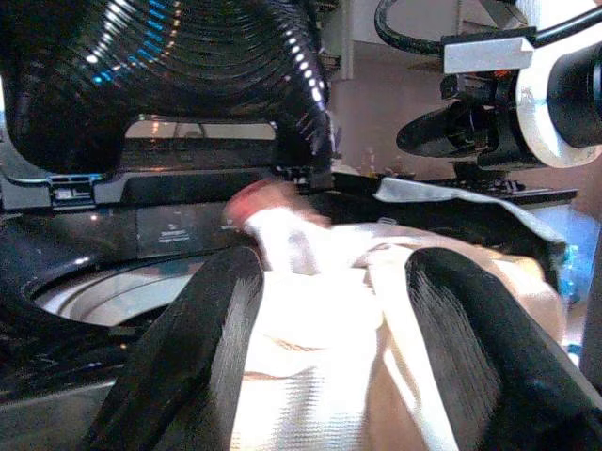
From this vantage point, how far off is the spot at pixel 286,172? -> 64.7cm.
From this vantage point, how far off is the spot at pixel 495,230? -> 40.8cm.
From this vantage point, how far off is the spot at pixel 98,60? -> 45.4cm.
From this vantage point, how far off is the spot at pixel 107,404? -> 5.8cm.
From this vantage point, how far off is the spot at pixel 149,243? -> 56.6cm.
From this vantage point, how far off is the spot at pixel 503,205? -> 41.1cm.
